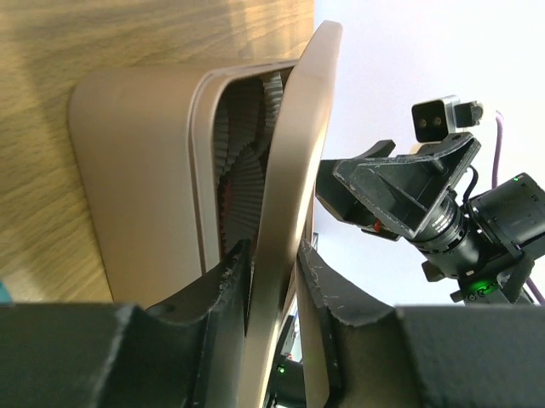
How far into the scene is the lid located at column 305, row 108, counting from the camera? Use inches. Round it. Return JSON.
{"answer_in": 4}
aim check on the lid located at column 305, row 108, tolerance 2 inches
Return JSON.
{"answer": false}
